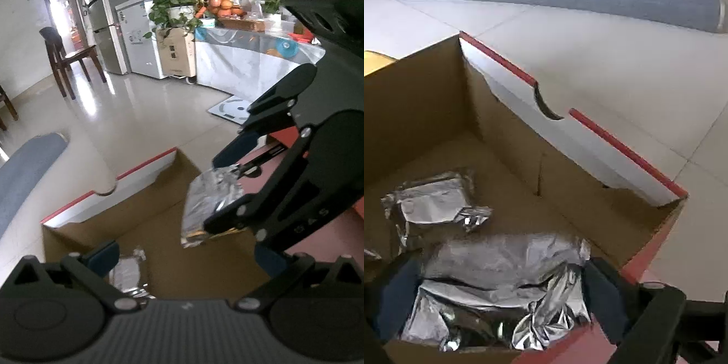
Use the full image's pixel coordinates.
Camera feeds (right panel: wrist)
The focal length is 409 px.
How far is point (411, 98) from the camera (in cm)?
34.7
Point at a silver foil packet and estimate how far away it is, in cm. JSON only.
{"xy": [495, 280], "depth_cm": 13.8}
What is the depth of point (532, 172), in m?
0.342
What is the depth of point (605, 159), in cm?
25.8
